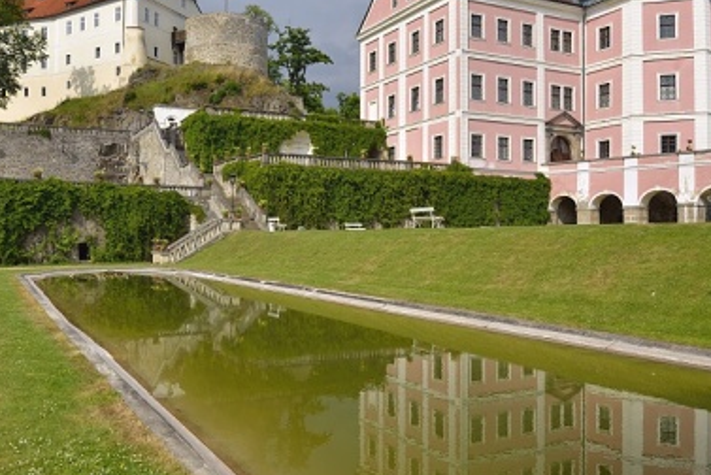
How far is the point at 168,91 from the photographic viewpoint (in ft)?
192

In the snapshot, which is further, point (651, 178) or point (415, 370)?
point (651, 178)

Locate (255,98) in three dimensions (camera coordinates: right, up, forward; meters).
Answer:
(-8.82, 11.97, 55.71)

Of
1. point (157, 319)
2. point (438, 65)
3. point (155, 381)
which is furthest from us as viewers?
point (438, 65)

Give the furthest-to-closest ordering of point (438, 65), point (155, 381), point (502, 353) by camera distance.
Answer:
point (438, 65) → point (502, 353) → point (155, 381)

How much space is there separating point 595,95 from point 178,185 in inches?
1066

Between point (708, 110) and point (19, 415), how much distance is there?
41664 mm

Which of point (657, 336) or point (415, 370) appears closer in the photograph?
point (415, 370)

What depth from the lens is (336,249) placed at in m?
25.9

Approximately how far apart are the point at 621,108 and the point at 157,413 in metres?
40.2

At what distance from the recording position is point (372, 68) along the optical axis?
48.4m

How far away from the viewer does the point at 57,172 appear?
4417 centimetres

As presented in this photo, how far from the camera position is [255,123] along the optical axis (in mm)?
39247

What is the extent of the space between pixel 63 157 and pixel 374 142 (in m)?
22.1

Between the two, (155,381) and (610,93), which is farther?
(610,93)

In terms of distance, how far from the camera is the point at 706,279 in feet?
46.0

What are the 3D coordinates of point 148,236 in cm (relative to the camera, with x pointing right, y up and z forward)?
(-1214, 6, 3679)

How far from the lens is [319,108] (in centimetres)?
6527

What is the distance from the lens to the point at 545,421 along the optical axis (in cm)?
772

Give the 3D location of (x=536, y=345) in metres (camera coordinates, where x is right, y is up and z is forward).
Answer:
(3.16, -1.94, 12.05)

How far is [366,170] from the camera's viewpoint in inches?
1435

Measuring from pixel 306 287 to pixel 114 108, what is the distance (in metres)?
45.4

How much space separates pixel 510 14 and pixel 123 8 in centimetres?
4131
